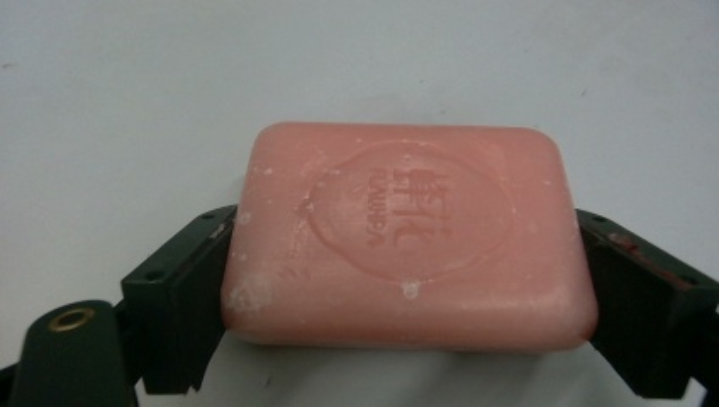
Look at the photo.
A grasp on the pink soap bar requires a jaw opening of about 48 mm.
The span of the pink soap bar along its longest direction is 72 mm.
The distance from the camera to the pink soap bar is 72 mm.
